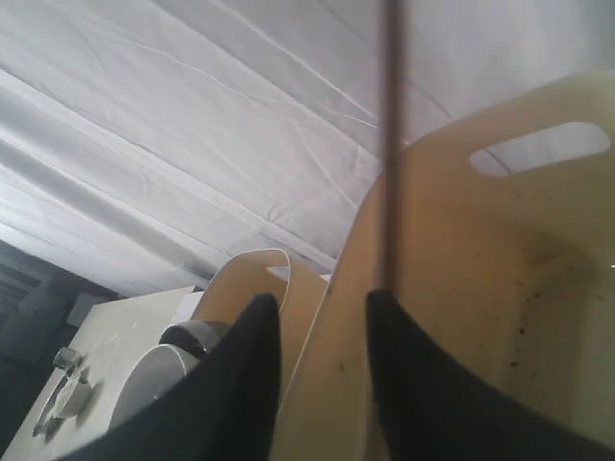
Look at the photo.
Q: What is the depth value of pixel (x=535, y=334) (centimeters)? Round it. Say it as you would aloud.
A: thirty-one centimetres
Q: What is the depth value of pixel (x=152, y=284) (centimeters)? Round it. Say it as you would aloud.
A: one hundred forty-eight centimetres
Q: What is the depth value of pixel (x=235, y=253) (centimeters)? Round it. Say it as you would aloud.
A: ninety centimetres
